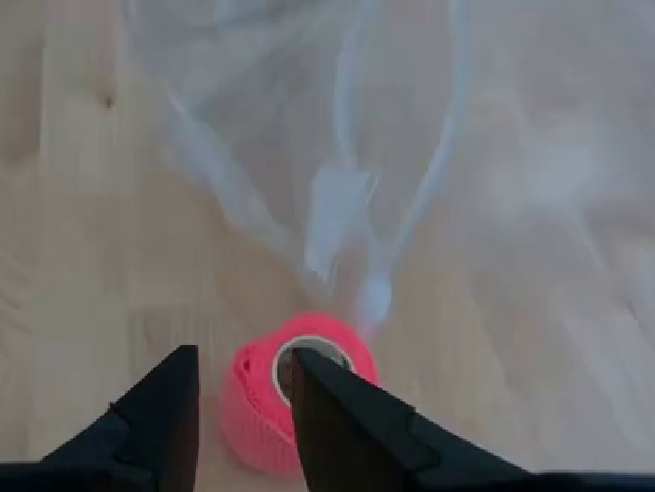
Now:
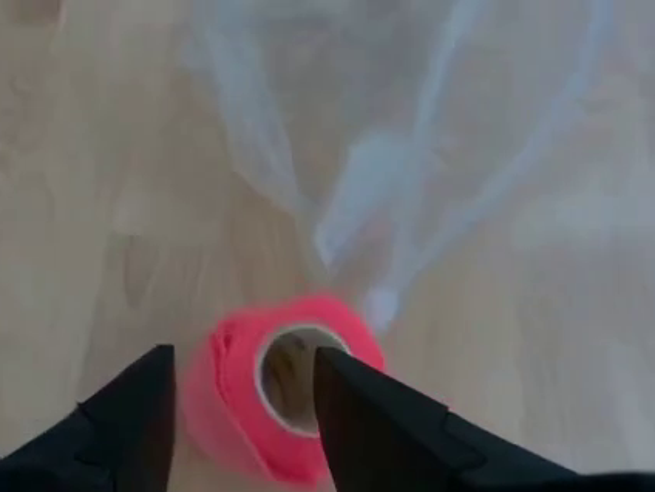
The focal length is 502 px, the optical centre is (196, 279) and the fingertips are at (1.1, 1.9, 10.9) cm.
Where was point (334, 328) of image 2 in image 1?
[327, 336]
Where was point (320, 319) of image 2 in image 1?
[315, 331]
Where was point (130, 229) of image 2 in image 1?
[142, 305]
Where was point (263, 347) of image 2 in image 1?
[274, 362]
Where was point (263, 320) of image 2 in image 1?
[270, 341]
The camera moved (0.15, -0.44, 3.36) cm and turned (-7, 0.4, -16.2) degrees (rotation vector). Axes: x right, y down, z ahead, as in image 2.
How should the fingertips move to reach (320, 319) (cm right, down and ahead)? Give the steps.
In image 1: (315, 331)
Lens distortion: small
With the camera's turn undone = (315, 331) rotated by (7, -0.4, 16.2) degrees = (300, 301)
Parallax in x = 300 - 320 = -20 px
Pixels from centre = 300 - 196 = 104 px
Depth = (focal length · move right - pixels from centre · move ahead) / parallax = (502 · 0.15 - 104 · 3.36) / (-20) = (75.3 - 349.44) / (-20) = -274.14 / (-20) = 13.7 cm
Right of the camera = (x - centre x) · depth / focal length = (320 - 196) · 13.7 / 502 = 3.4 cm
Down from the camera = (y - centre y) · depth / focal length = (319 - 279) · 13.7 / 502 = 1.1 cm
Offset = (right, down, depth) - fingertips = (3.4, 1.1, 13.7) - (1.1, 1.9, 10.9) = (2.3, -0.8, 2.8) cm
Between the fingers? no
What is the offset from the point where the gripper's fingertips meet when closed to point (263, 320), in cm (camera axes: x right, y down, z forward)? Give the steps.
In image 1: (270, 341)
Lens distortion: small
With the camera's turn undone = (270, 341) rotated by (7, -0.4, 16.2) degrees = (254, 298)
Parallax in y = 298 - 320 = -22 px
Pixels from centre = 298 - 279 = 19 px
Depth = (focal length · move down - pixels from centre · move ahead) / parallax = (502 · (-0.44) - 19 · 3.36) / (-22) = (-220.88 - 63.84) / (-22) = -284.72 / (-22) = 12.9 cm
Right of the camera = (x - centre x) · depth / focal length = (263 - 196) · 12.9 / 502 = 1.7 cm
Down from the camera = (y - centre y) · depth / focal length = (320 - 279) · 12.9 / 502 = 1.1 cm
Offset = (right, down, depth) - fingertips = (1.7, 1.1, 12.9) - (1.1, 1.9, 10.9) = (0.6, -0.8, 2.0) cm
Between the fingers? no
